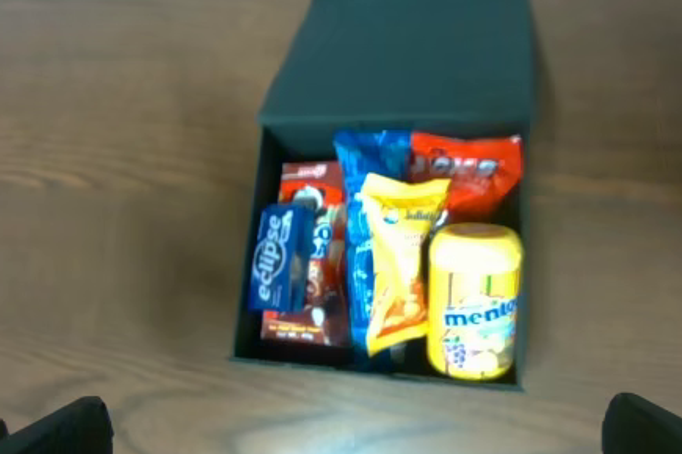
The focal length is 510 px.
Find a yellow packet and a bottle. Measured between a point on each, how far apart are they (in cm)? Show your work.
Yellow packet: pixel (402, 204), depth ≈ 33.0 cm
Bottle: pixel (474, 282), depth ≈ 31.8 cm
Gap across the image ≈ 6.6 cm
Depth gap = 33.0 − 31.8 = 1.2 cm
Straight-line distance = √(gap across the image² + depth gap²) = √(6.6² + 1.2²) = 6.7 cm
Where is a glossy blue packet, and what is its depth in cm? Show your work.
Location: (282, 251)
Opposite edges: (274, 309), (290, 204)
Apparent span = √((290 − 274)² + (309 − 204)²) = 106 px
Actual span ≈ 7.6 cm
Distance = focal length × actual span / apparent span = 510 × 7.6 / 106 = 36.6 cm
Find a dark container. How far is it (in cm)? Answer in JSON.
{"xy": [411, 58], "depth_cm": 40.6}
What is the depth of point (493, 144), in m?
0.356
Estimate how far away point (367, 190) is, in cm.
32.2
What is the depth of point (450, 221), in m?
0.353
